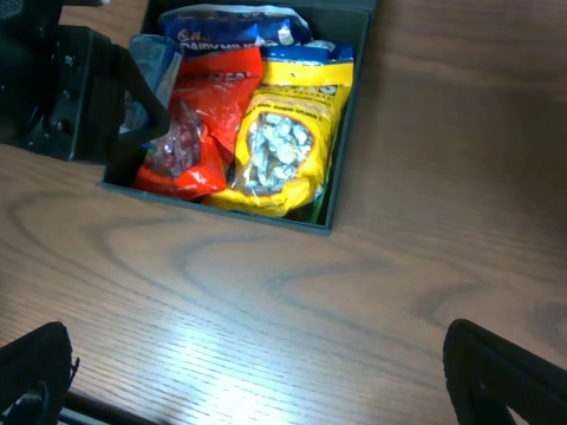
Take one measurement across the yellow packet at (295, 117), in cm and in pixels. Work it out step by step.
Actual size ≈ 14.1 cm
Edge pixels: (254, 212), (319, 65)
Size in the image = √((319 − 254)² + (212 − 65)²) = 161 px
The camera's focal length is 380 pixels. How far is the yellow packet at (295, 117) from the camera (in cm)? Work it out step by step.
Depth = focal length × actual size / size in the image = 380 × 14.1 / 161 = 33.3 cm
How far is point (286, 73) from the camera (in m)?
0.345
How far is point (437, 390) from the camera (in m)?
0.332
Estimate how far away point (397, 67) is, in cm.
37.4
